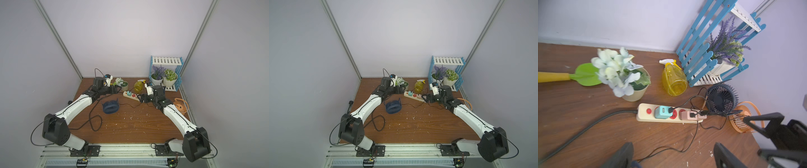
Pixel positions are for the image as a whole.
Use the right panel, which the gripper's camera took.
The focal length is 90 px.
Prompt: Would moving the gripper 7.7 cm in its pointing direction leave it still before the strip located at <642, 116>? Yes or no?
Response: Yes.

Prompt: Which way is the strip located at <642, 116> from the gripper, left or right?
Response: Left.

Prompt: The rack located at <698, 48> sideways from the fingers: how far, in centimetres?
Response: Right: 11.3 cm.

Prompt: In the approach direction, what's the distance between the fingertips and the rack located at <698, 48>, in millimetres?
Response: 381 mm.

